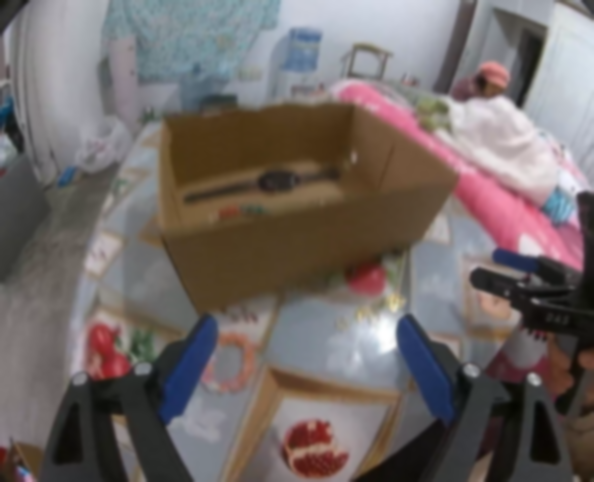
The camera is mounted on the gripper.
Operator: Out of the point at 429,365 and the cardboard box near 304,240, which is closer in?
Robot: the point at 429,365
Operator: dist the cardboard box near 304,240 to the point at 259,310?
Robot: around 8.6 cm
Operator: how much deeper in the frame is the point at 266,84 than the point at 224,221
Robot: around 158.8 cm
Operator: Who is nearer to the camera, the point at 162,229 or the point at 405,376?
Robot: the point at 162,229
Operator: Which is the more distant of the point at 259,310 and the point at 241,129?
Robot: the point at 241,129
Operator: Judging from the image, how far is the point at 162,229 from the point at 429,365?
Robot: around 15.0 cm
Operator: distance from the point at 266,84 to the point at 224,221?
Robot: around 203.6 cm
